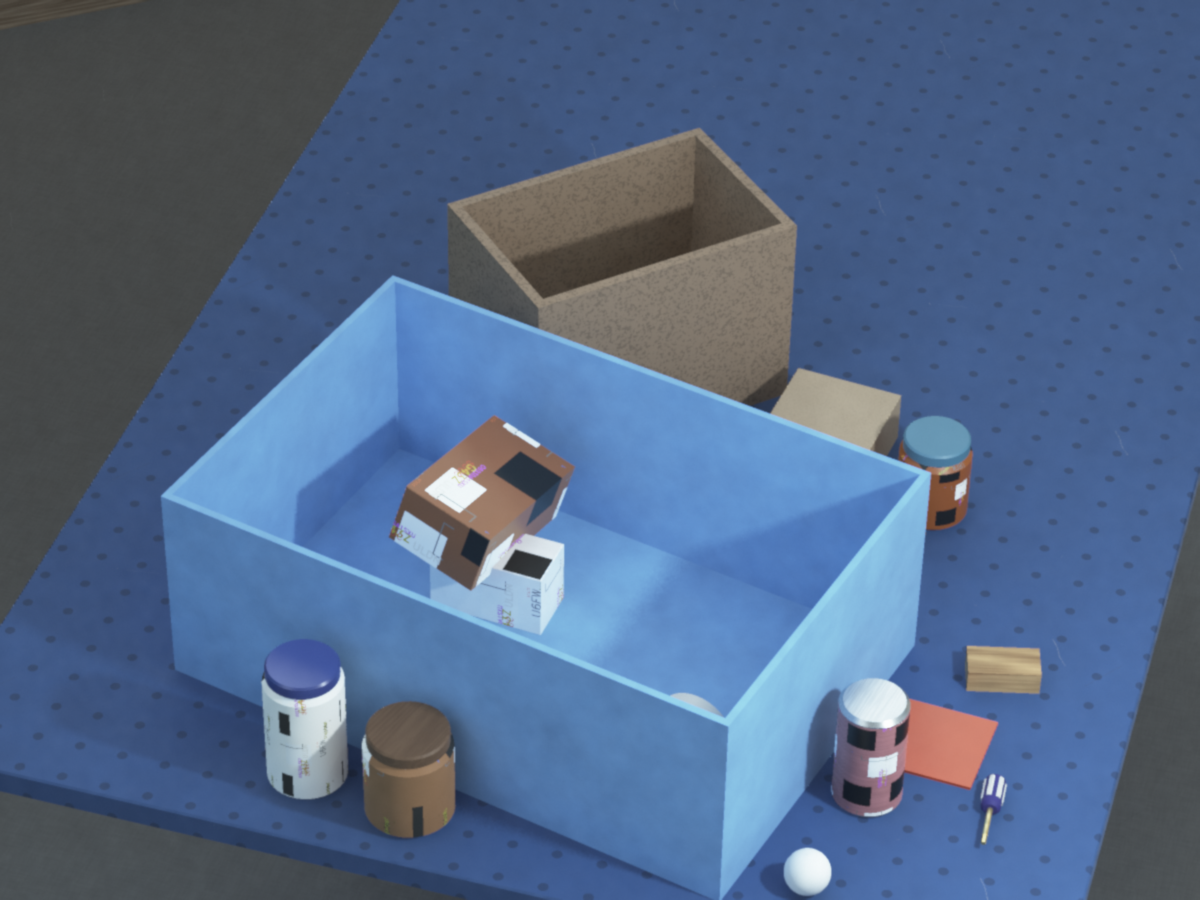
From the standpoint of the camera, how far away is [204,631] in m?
3.441

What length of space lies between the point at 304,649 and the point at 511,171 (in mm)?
992

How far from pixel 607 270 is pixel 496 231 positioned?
0.541 feet

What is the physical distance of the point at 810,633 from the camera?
3245mm

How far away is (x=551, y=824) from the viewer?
333.4 cm

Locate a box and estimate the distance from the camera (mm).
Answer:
[480,501], 3487 mm

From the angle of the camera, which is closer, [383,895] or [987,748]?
[987,748]

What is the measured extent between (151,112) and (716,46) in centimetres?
152.6

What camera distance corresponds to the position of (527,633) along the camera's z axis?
11.621ft

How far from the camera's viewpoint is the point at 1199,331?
3.938m

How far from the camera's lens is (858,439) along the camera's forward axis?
369.6cm

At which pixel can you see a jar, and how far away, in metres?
(305, 719), 3.293 metres

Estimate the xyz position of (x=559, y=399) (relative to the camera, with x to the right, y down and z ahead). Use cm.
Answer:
(-4.0, -5.0, 359.4)

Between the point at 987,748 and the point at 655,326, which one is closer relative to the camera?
the point at 987,748

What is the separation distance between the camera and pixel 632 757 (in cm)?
322.2

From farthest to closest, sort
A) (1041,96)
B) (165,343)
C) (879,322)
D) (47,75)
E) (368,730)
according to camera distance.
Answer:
(47,75), (165,343), (1041,96), (879,322), (368,730)

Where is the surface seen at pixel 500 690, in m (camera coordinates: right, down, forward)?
(-0.090, 0.217, 3.264)

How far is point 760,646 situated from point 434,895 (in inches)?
37.85

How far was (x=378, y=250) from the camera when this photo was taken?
4.031m
